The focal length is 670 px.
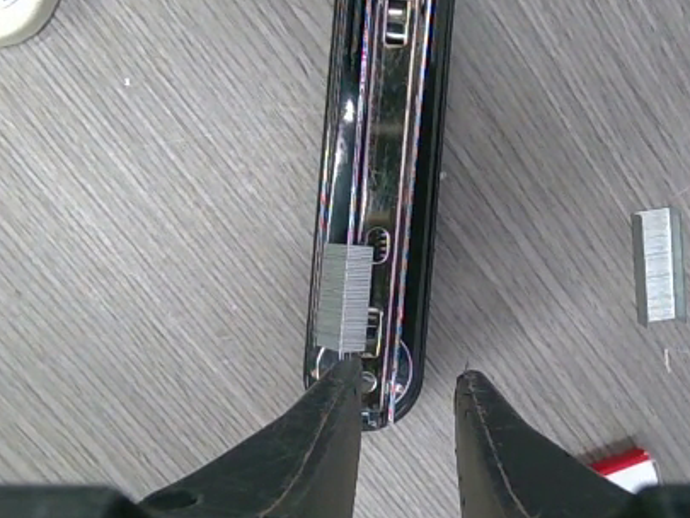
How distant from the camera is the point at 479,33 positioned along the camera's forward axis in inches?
7.54

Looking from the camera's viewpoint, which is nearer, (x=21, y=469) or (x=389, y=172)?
(x=389, y=172)

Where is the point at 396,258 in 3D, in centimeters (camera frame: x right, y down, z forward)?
(1.4, 0.0, 17.9)

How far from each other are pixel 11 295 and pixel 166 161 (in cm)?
6.2

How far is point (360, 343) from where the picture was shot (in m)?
0.176

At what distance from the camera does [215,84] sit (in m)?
0.195

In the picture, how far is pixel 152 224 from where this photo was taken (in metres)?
0.202

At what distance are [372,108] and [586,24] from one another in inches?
2.76

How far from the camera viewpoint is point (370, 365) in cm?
18.0

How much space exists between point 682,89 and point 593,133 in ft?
0.097

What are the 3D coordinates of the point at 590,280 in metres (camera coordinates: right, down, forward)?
(0.077, 0.007, 0.202)

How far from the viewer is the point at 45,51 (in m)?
0.195

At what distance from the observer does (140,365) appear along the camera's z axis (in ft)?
0.686

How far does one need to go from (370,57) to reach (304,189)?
0.044 metres

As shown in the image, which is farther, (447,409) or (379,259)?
(447,409)

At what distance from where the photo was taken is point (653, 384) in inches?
8.15

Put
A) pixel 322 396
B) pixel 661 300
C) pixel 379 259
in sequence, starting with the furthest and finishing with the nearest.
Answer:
pixel 661 300
pixel 379 259
pixel 322 396

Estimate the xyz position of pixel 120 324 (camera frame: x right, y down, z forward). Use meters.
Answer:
(-0.067, 0.020, 0.207)

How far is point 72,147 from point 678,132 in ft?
0.583

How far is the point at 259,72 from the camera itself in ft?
0.639

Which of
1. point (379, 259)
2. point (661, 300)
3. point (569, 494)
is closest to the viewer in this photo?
point (569, 494)

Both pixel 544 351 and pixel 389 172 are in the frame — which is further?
pixel 544 351

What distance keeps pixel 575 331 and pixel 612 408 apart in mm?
30
